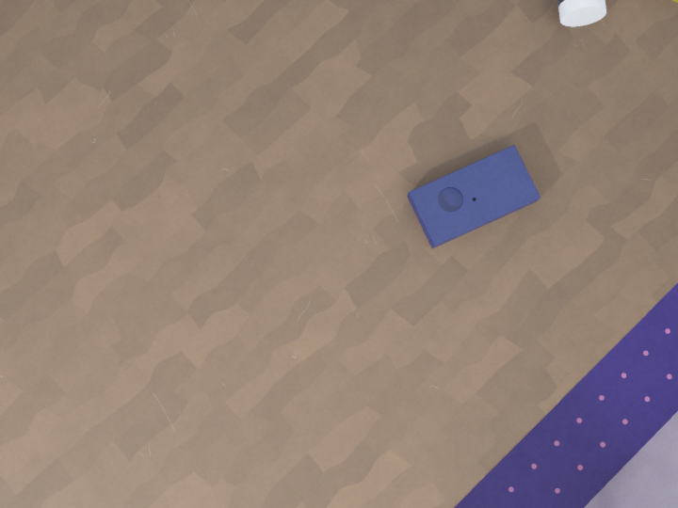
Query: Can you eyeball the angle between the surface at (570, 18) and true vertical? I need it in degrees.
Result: 0
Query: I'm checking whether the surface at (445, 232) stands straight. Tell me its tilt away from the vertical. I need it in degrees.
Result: 90
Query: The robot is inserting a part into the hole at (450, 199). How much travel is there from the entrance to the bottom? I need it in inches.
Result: 0.2
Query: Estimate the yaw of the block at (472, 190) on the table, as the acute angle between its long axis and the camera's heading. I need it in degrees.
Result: 67
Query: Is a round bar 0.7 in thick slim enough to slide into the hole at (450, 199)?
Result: yes
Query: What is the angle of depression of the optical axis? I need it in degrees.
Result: 82
